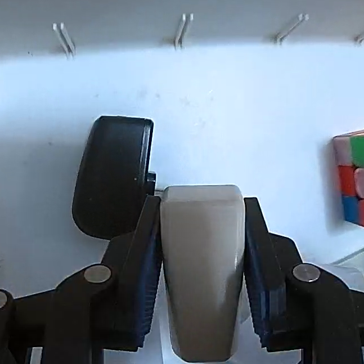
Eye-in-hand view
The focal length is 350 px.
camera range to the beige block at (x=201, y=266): 9 cm
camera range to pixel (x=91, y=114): 17 cm
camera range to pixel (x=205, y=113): 18 cm
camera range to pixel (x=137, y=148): 15 cm
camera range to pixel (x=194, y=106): 17 cm
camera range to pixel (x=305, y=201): 19 cm
